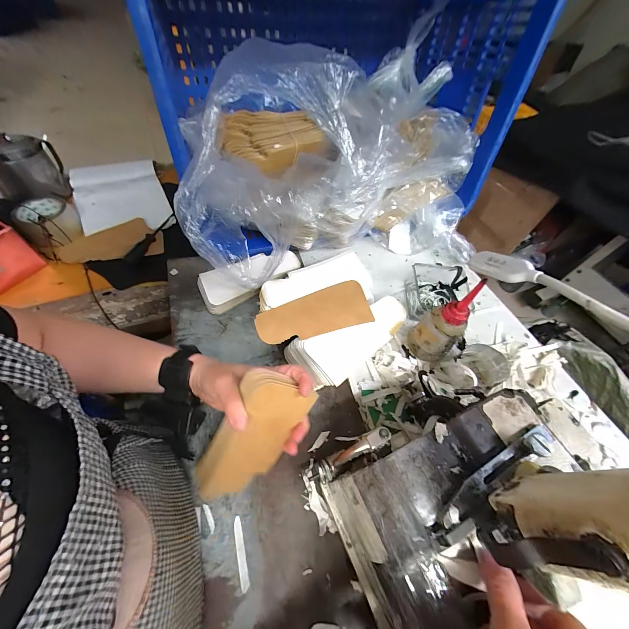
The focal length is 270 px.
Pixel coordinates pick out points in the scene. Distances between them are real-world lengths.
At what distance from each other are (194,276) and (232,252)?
0.382 ft

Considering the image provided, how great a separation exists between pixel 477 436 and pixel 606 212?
1.752m

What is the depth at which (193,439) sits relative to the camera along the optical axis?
375 millimetres

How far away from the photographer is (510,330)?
1.660ft

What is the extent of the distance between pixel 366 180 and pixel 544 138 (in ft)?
5.052

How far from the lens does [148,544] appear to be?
22.3 centimetres

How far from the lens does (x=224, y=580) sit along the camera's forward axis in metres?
0.303

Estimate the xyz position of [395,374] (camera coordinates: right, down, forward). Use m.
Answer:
(0.129, 0.095, 0.437)

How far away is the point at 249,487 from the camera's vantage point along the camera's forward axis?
1.147ft

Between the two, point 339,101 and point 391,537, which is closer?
point 391,537

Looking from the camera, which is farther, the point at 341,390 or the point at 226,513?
the point at 341,390

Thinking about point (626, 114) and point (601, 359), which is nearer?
point (601, 359)

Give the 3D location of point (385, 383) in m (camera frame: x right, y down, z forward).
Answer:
(0.114, 0.111, 0.439)

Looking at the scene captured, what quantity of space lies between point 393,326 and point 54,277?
2.213 feet

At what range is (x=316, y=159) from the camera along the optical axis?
47.1cm

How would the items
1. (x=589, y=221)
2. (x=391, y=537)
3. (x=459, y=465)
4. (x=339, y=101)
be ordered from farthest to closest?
1. (x=589, y=221)
2. (x=339, y=101)
3. (x=459, y=465)
4. (x=391, y=537)

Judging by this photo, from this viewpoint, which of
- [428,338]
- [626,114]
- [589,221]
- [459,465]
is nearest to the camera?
[459,465]

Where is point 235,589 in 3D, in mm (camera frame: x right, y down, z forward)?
(-86, 299, 299)

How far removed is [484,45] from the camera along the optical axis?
537 mm

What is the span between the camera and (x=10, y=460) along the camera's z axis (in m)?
0.143

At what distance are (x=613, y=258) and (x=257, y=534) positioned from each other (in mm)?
1987

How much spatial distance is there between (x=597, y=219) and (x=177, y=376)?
1.954 meters

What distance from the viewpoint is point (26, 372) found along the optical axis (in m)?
0.173
